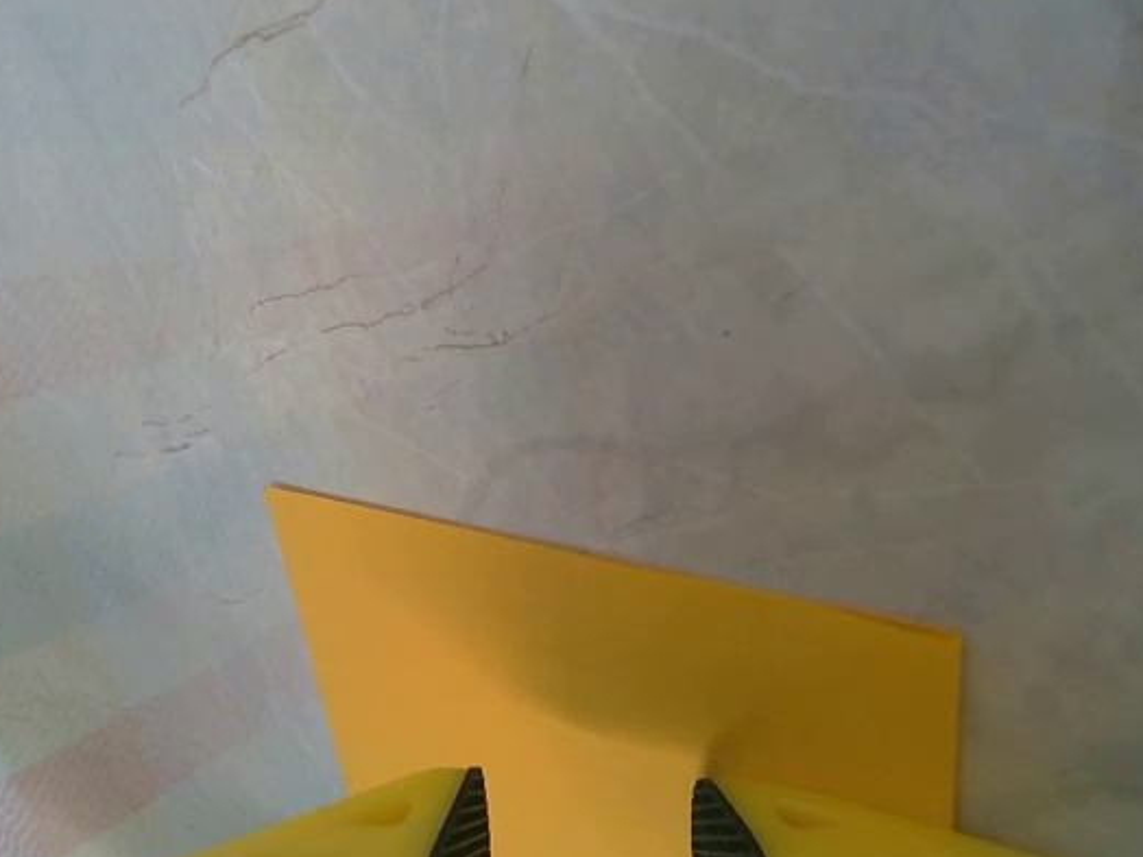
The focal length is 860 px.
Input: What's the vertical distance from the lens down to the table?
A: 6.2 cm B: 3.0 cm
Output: A
